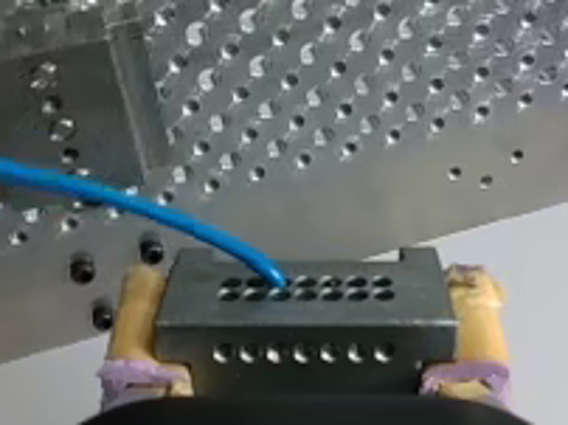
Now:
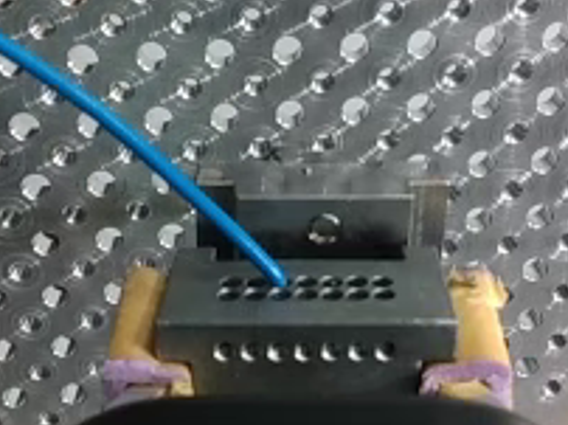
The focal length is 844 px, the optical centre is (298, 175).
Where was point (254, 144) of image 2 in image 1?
out of view
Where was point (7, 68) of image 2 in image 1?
out of view
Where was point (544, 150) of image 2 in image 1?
out of view
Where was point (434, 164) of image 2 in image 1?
out of view
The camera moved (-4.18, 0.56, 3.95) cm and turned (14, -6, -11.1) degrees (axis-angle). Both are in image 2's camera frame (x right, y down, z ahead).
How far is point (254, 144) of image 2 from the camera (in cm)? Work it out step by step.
Same point in image 1: out of view, so can't triangulate
Estimated depth ≈ 27.3 cm
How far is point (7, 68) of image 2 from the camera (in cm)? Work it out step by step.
Same point in image 1: out of view, so can't triangulate
Estimated depth ≈ 25.6 cm
